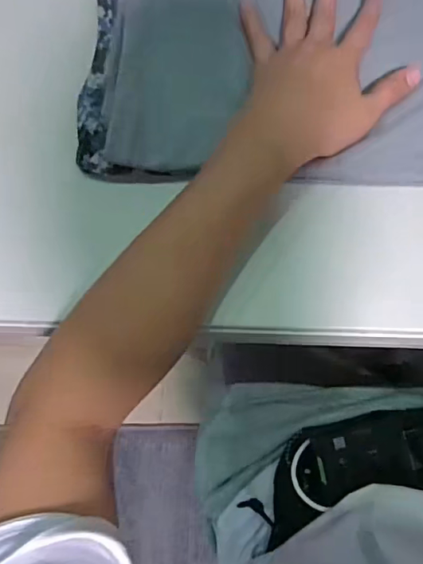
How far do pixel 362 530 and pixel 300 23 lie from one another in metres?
0.407

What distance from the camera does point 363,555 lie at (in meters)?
0.352

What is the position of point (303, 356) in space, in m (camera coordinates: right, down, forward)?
(0.107, 0.083, 0.559)

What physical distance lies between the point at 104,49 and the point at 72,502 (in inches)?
13.83

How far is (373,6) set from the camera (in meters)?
0.402

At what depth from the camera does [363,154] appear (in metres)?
0.376

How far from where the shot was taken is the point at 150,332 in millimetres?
356

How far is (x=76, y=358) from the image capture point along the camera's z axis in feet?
1.102

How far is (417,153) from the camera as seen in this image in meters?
0.376

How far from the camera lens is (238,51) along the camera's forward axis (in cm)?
41.5

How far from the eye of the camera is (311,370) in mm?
557

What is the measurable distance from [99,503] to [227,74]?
0.330 m

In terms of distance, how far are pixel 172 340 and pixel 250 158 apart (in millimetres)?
141

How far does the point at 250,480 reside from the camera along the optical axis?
0.514m

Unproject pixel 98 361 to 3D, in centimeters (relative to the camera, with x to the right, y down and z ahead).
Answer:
(-7.1, 5.1, 34.1)

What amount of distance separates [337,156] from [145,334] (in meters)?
0.195

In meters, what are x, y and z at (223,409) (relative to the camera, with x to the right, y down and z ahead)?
(0.017, 0.137, 0.548)
